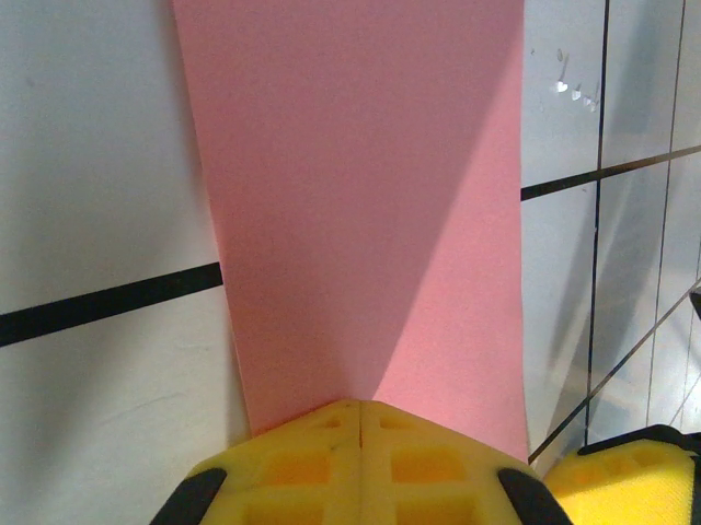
Query: The point at (85, 23) is how far from the camera?
Result: roughly 54 mm
Query: depth check: the point at (576, 380) beyond the point at (501, 284)? Answer yes or no.
Result: yes
Query: Compared with the point at (149, 252), is the point at (600, 319) closer to the camera? Answer yes or no.
Result: no
Query: How far is the point at (122, 382) from the point at (600, 319)?
Result: roughly 196 mm
Query: Could you estimate how far the point at (122, 382) is from the camera?
Result: roughly 63 mm
Query: Estimate how far from the lens the point at (429, 171) is.
Result: roughly 102 mm
Query: If you measured straight from the point at (501, 284) to the point at (429, 171) with a ruler, what would you get?
Result: roughly 48 mm
Query: How far apart are the point at (149, 252) and the point at (576, 380) in real space, point to point?
Result: roughly 180 mm
